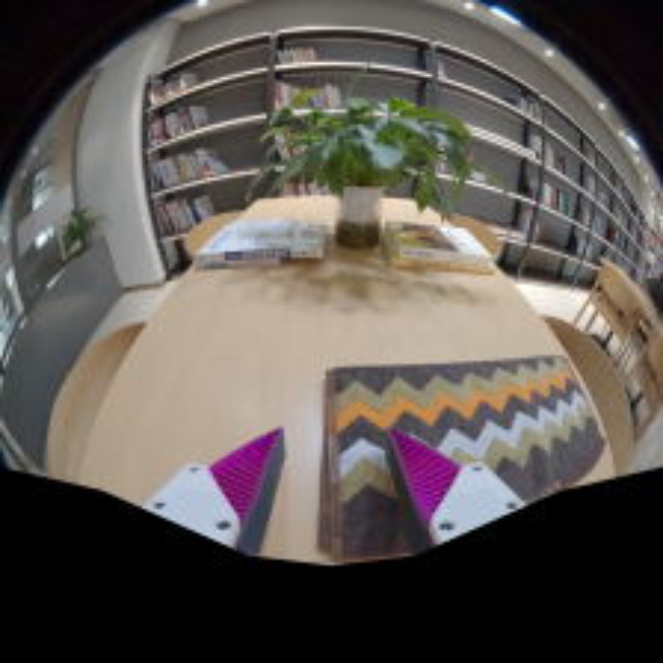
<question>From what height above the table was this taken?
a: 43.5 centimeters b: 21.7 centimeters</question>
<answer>b</answer>
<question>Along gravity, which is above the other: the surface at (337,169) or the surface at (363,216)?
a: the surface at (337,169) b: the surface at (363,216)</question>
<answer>a</answer>
